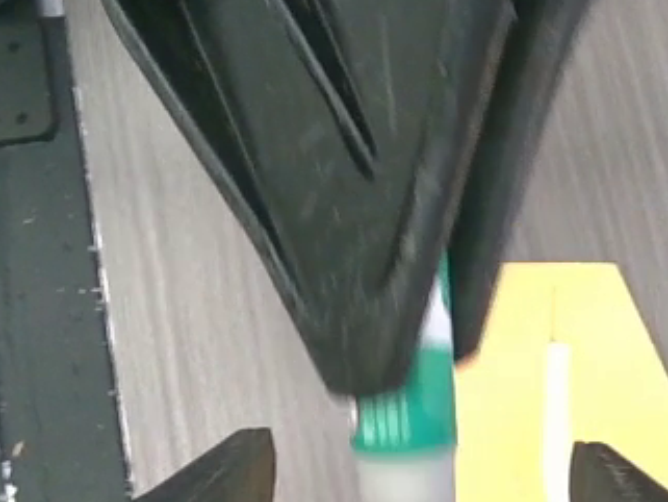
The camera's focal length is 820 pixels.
> If I'm looking through this camera, how far away is the green-and-white glue stick, in millimetres?
136 millimetres
> State the lateral offset of the green-and-white glue stick with respect to the gripper tips. (in millimetres)
left: 2 millimetres
